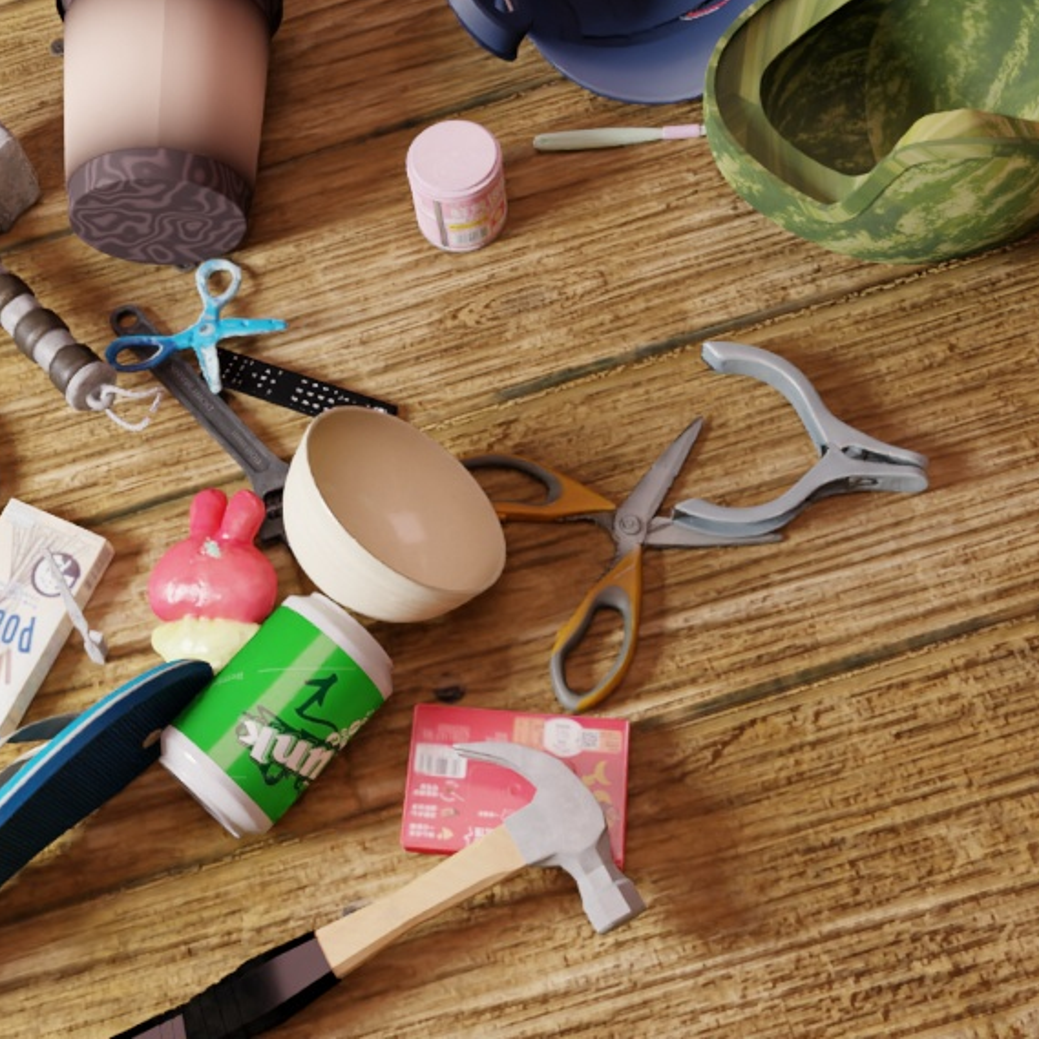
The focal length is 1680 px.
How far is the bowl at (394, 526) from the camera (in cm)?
106.0
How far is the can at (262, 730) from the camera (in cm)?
103.0
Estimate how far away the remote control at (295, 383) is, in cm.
117.4
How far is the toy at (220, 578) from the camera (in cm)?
110.1
